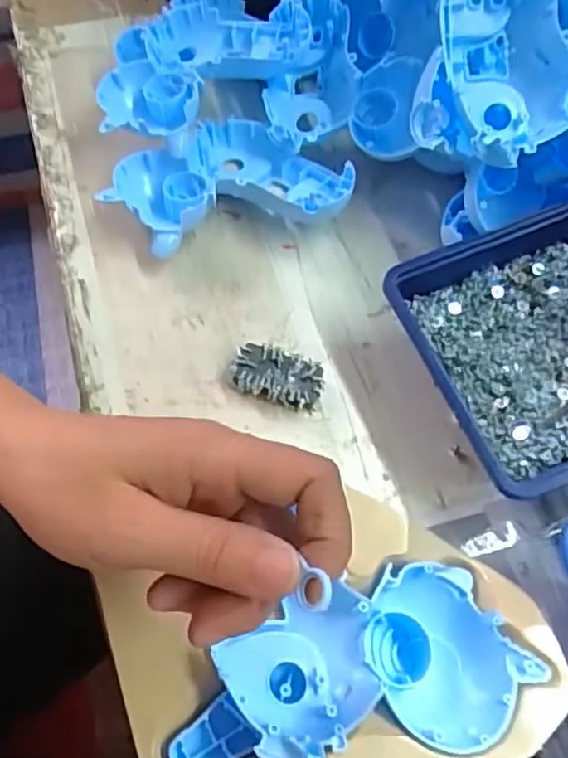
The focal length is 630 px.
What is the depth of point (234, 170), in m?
0.418
